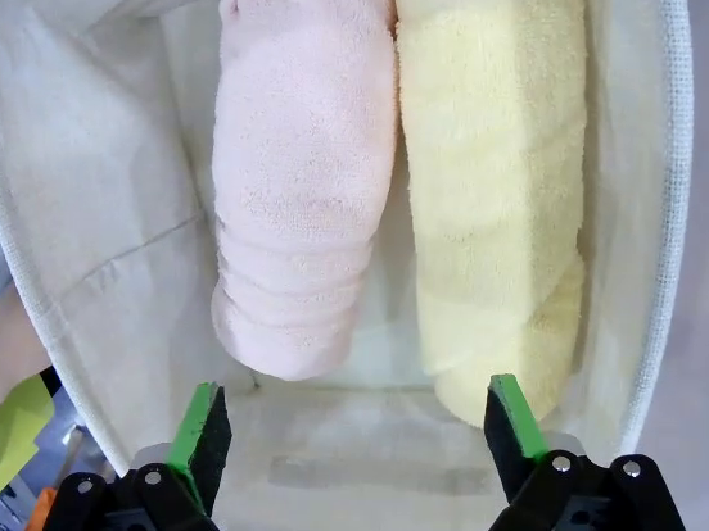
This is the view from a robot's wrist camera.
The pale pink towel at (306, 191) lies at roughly 182 mm from the camera.
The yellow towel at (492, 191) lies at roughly 165 mm from the camera.
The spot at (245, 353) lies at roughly 224 mm from the camera.
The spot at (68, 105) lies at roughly 166 mm from the camera.
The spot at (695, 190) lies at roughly 213 mm from the camera.
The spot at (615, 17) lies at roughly 116 mm from the camera.
